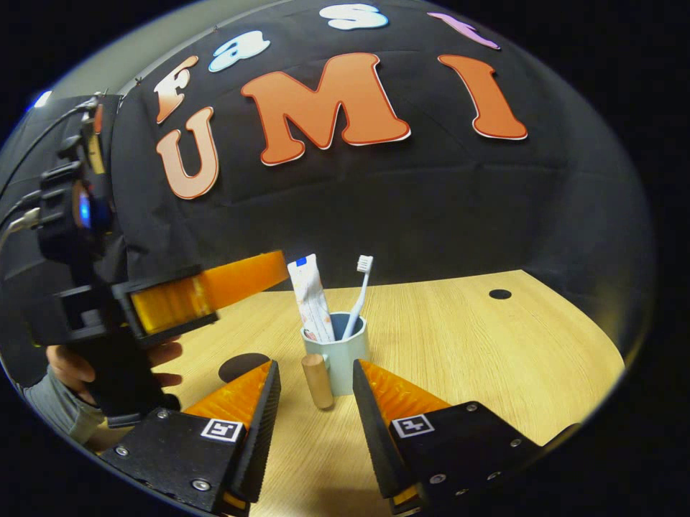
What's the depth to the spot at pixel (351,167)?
518mm
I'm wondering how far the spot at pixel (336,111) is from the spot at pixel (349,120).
42mm
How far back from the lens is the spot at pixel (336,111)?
460mm
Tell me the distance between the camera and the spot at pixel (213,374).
287mm
